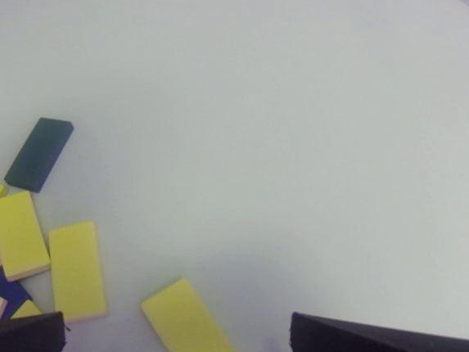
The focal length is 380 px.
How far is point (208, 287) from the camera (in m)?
0.149
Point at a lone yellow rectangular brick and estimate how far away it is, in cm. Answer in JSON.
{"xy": [190, 335], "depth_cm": 13.7}
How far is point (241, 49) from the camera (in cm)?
20.7
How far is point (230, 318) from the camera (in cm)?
14.3
